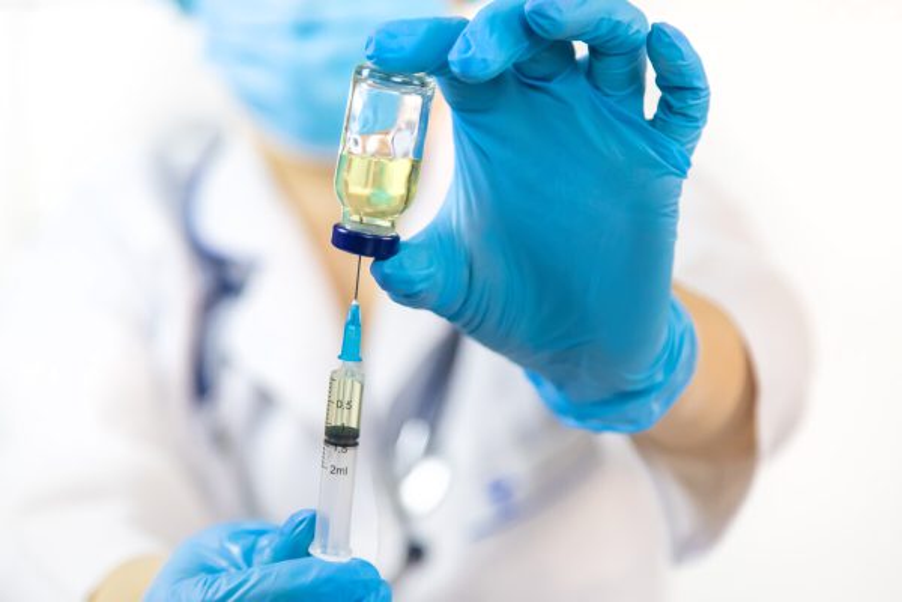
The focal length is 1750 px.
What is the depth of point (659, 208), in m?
0.551
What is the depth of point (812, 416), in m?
0.726
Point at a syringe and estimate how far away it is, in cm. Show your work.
Position in the image: (340, 449)
Endpoints: (331, 560), (358, 265)
Size in the image = sqrt((358 - 331)**2 + (560 - 265)**2) = 296 px
Physical size ~ 9.4 cm
Distance from the camera = focal length * physical size / size in the image = 1750 * 9.4 / 296 = 55.6 cm
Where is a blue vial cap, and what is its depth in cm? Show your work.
Position in the image: (366, 243)
Endpoints: (332, 235), (399, 249)
Size in the image = sqrt((399 - 332)**2 + (249 - 235)**2) = 68 px
Physical size ~ 2.0 cm
Distance from the camera = focal length * physical size / size in the image = 1750 * 2.0 / 68 = 51.5 cm
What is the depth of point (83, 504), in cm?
77.3
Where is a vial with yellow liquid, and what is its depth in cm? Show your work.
Position in the image: (379, 157)
Endpoints: (363, 255), (394, 74)
Size in the image = sqrt((394 - 363)**2 + (255 - 74)**2) = 184 px
Physical size ~ 5.5 cm
Distance from the camera = focal length * physical size / size in the image = 1750 * 5.5 / 184 = 52.3 cm
